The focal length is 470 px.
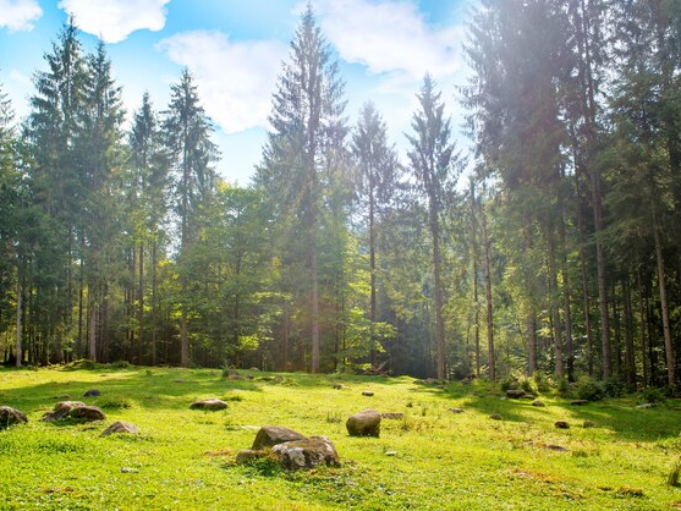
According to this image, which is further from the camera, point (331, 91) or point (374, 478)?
point (331, 91)

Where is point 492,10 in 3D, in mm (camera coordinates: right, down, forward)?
(8182, -13253, 25882)

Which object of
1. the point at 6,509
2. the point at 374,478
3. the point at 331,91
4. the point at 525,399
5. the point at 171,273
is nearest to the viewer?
the point at 6,509

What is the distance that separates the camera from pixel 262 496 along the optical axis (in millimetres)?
6121

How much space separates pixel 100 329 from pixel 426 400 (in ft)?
110

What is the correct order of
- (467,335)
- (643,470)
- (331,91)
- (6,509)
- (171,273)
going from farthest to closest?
(467,335), (171,273), (331,91), (643,470), (6,509)

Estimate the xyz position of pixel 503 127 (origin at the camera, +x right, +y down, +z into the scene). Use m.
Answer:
(8.78, -6.91, 25.90)

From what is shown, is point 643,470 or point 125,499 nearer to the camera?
point 125,499

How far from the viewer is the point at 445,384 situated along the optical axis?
87.3 ft

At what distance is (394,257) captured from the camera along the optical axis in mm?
36766

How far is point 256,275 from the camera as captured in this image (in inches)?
1393

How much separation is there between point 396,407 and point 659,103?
16.5 meters

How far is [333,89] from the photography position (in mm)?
31749

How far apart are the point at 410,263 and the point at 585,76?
17.2m

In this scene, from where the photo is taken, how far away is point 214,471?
23.4 ft

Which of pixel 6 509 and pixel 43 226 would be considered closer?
pixel 6 509

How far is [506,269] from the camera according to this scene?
29.1 m

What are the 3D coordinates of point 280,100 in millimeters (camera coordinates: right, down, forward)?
(-4034, -10387, 31721)

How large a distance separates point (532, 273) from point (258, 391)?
1566 cm

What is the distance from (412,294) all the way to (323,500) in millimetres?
30399

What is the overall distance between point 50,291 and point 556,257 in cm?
3520

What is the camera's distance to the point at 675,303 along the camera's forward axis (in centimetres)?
3047

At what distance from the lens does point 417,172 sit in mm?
32736
